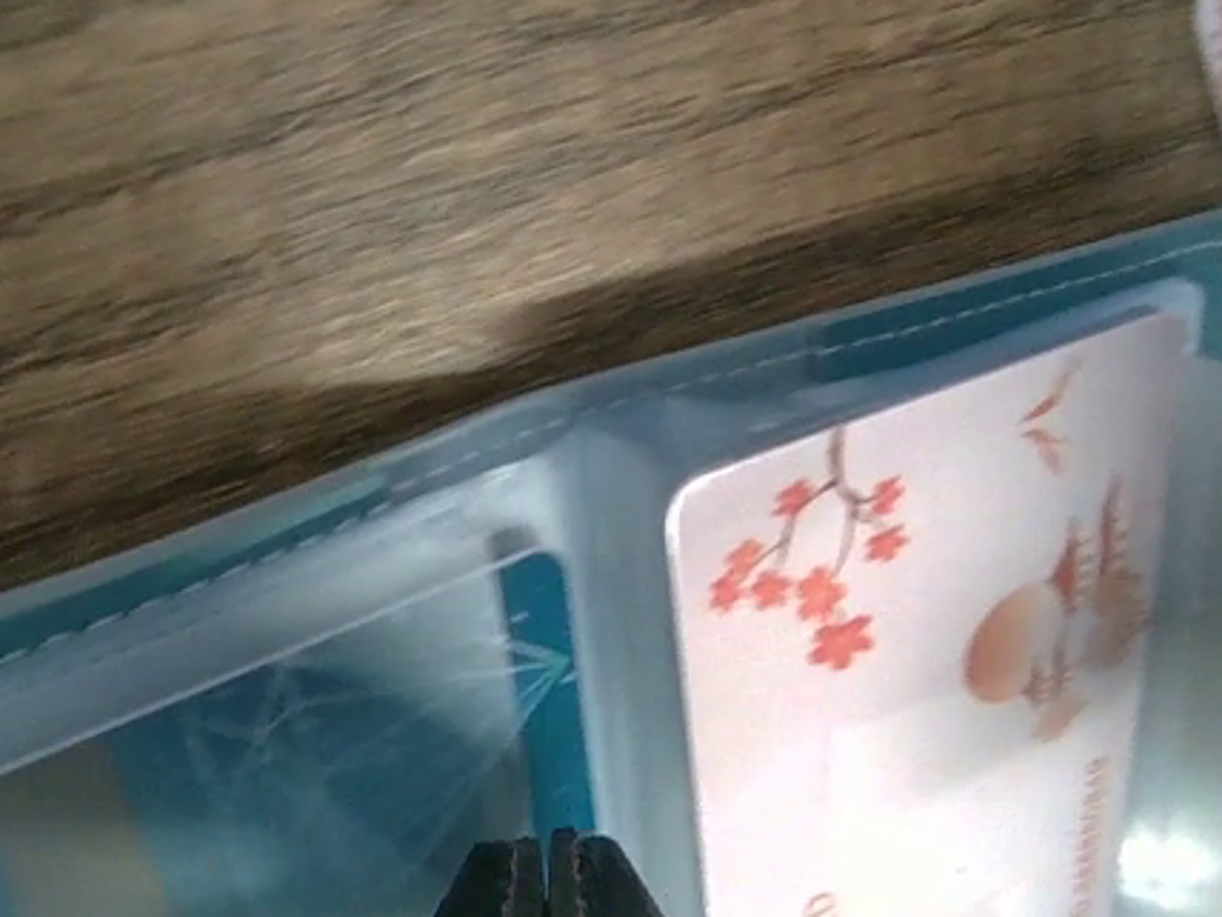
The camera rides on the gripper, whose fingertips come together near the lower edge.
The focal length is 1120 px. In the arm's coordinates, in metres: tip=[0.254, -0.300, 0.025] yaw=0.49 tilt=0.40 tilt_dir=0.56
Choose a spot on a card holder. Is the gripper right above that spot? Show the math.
Card holder: at (61, 869)
Going straight down, the gripper lands at: (475, 782)
Error right in the picture ≈ -0.035 m
Error up in the picture ≈ 0.014 m (measured parallel to the ground, though from here the point appears below the landing spot)
Picture right, in the arm's axes = (cos(yaw), sin(yaw)) = (cos(0.49), sin(0.49)) = (0.882, 0.471)
Picture up, in the arm's axes = (-sin(yaw), cos(yaw)) = (-0.471, 0.882)
Move = error right * picture right + error up * picture up = -0.035 * (0.882, 0.471) + 0.014 * (-0.471, 0.882) = (-0.037, -0.004) m
Goal = tip + move = (0.254, -0.300) + (-0.037, -0.004) = (0.217, -0.304) m
Distance to move = sqrt((-0.037)^2 + (-0.004)^2) = 0.037 m
Lined up (within 0.02 m)? 0.037 >= 0.02, so no
